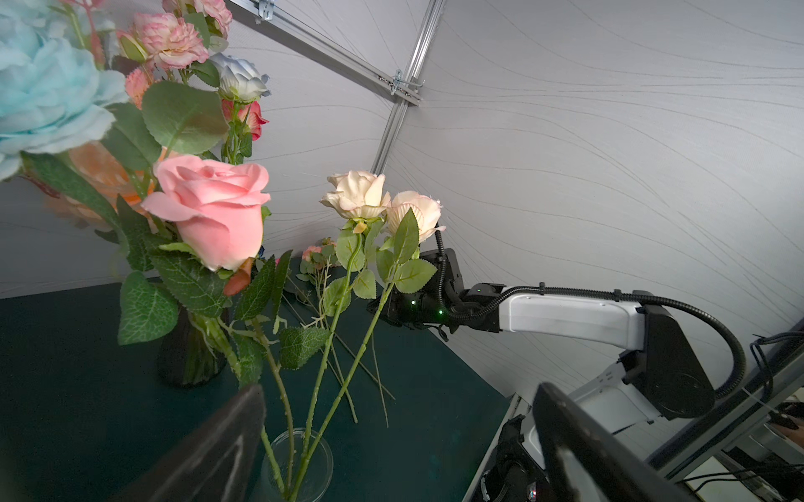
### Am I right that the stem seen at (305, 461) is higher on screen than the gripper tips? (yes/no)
No.

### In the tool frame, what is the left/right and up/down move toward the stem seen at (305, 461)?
9 cm left; 21 cm down.

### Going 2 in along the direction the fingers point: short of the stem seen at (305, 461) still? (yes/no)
Yes.

